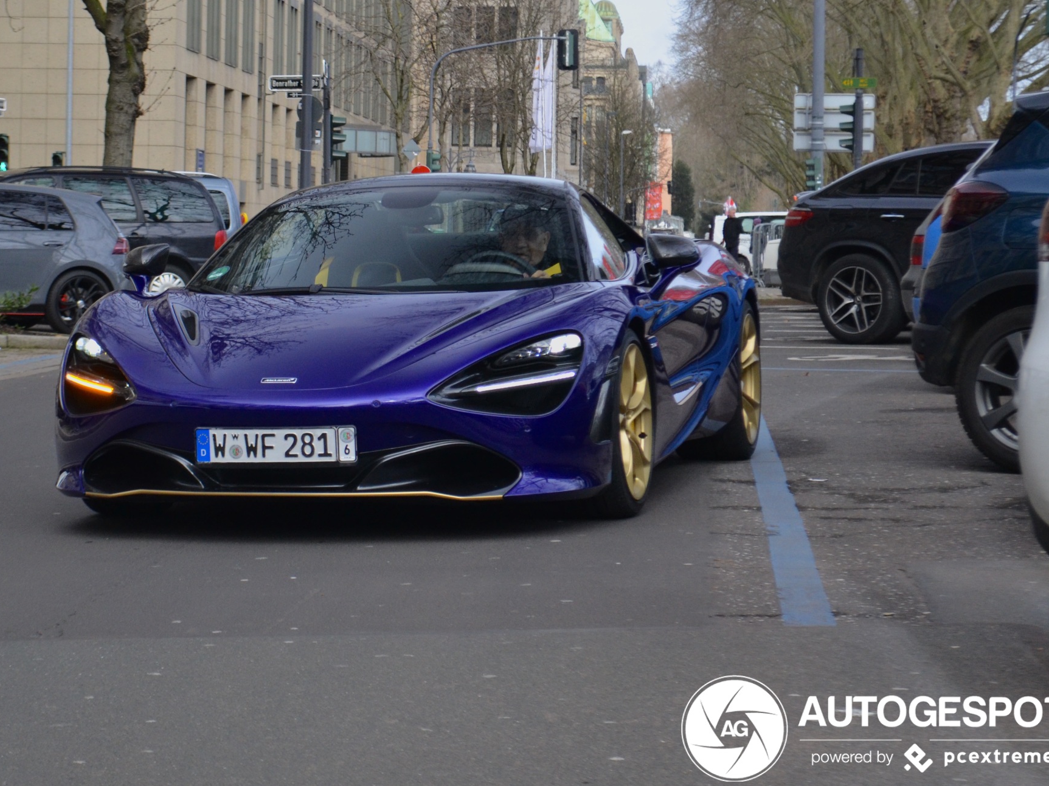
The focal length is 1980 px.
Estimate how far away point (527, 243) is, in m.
7.680
